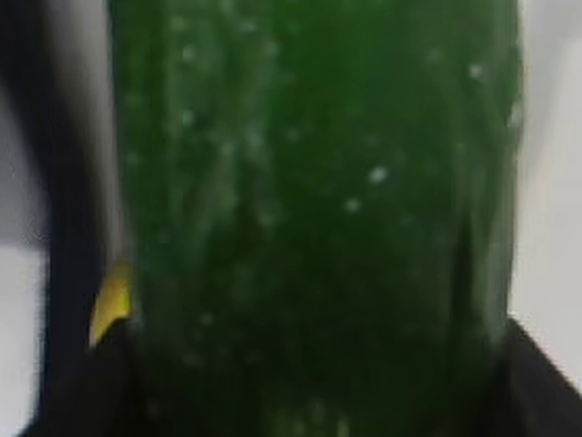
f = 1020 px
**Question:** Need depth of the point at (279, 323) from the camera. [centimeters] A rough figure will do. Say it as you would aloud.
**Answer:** Ten centimetres

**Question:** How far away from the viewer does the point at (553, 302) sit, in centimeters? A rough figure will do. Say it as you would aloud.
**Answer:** Nineteen centimetres

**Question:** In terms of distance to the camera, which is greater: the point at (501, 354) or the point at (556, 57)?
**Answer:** The point at (556, 57)

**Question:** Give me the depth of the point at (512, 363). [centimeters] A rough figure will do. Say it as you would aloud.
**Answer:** Ten centimetres

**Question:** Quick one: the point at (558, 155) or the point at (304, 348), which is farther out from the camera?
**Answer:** The point at (558, 155)

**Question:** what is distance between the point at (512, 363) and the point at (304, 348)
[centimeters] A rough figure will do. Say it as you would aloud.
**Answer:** Two centimetres

